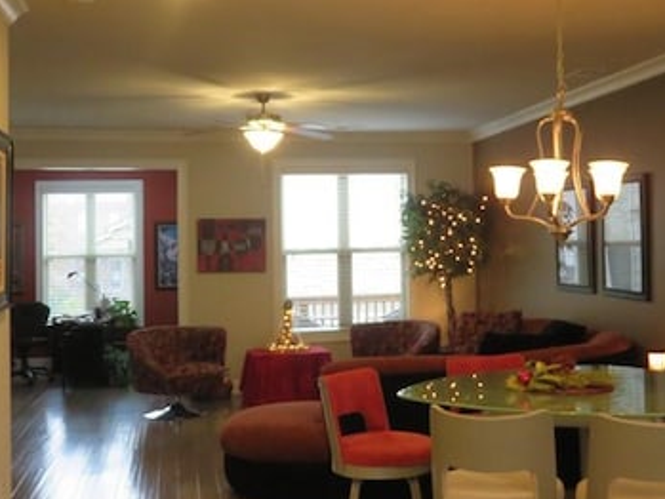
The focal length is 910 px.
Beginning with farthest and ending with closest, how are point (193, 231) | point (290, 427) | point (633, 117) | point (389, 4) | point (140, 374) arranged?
point (193, 231), point (140, 374), point (633, 117), point (290, 427), point (389, 4)

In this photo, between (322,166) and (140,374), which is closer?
(140,374)

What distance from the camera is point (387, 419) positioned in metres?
4.62

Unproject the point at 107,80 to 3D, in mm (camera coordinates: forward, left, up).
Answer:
(6521, 1592, 1200)

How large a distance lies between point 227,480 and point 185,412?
258 cm

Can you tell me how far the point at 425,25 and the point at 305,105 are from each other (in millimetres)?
2952

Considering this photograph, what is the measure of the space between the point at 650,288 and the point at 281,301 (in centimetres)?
449

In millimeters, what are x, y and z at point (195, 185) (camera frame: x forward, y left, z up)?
(9598, 1428, 671)

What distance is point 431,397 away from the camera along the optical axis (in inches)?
141

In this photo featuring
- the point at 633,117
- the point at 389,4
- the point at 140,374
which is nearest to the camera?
the point at 389,4

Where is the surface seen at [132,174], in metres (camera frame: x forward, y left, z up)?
(11.60, 2.51, 0.95)

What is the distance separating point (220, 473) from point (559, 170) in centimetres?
352

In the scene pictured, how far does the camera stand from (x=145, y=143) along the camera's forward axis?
9.50 metres

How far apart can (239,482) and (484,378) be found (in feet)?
6.63

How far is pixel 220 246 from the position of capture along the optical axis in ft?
31.5

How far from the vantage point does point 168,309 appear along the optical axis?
38.0 ft

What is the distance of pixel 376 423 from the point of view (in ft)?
13.7

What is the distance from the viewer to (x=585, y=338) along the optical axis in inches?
262

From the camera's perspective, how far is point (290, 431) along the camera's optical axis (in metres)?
5.27

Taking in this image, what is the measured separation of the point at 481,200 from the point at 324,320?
2158 millimetres

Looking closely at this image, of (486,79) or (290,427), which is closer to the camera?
(290,427)

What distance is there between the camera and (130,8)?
4.50 m
